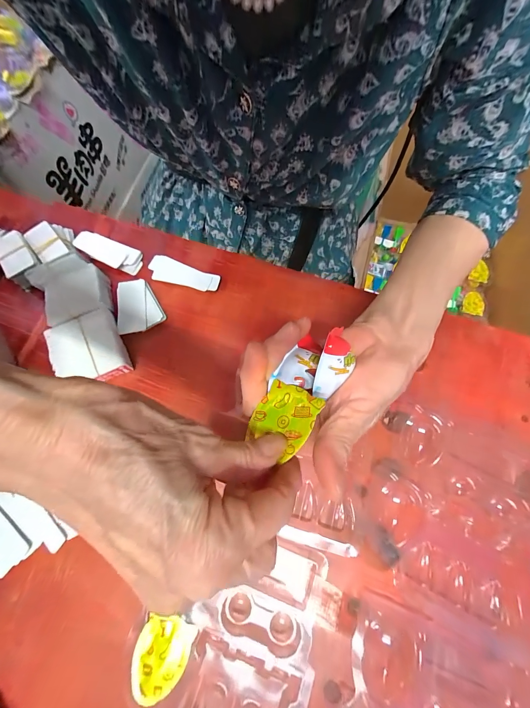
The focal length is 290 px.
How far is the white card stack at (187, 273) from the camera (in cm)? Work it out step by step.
Edge pixels: (148, 265), (220, 282)
Actual size ≈ 8.3 cm
Apparent size = √((220 - 148)² + (282 - 265)²) = 74 px
Distance = focal length × actual size / apparent size = 290 × 8.3 / 74 = 32.5 cm
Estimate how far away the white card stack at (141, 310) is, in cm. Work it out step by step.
Edge pixels: (140, 279), (140, 332)
Actual size ≈ 5.8 cm
Apparent size = 332 - 279 = 53 px
Distance = focal length × actual size / apparent size = 290 × 5.8 / 53 = 31.7 cm
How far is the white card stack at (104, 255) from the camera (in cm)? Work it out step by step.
Edge pixels: (73, 239), (142, 266)
Actual size ≈ 8.5 cm
Apparent size = √((142 - 73)² + (266 - 239)²) = 74 px
Distance = focal length × actual size / apparent size = 290 × 8.5 / 74 = 33.3 cm
